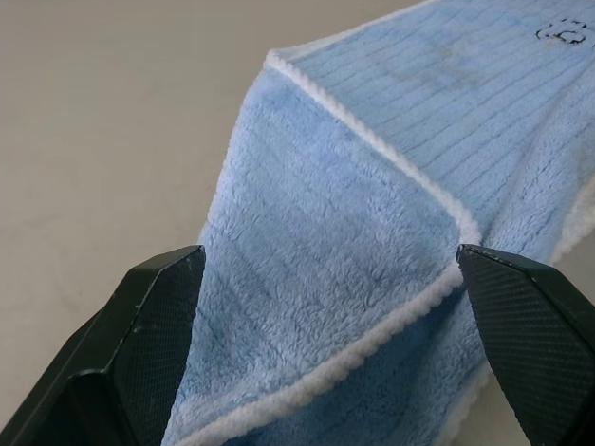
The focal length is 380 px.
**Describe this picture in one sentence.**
A fluffy light blue cloth with a white border lies partly folded over on a plain beige-grey surface, with two dark gripper fingers reaching in from the lower corners.

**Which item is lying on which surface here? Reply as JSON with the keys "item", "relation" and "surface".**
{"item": "blue cloth", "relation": "on", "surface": "plain beige-grey surface"}

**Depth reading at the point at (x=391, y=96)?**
184 mm

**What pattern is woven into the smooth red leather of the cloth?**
The cloth isn't red leather; it is a fluffy light blue fabric with ribbed lines on part of it.

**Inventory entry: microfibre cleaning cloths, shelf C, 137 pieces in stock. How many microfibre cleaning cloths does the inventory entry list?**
137 pieces

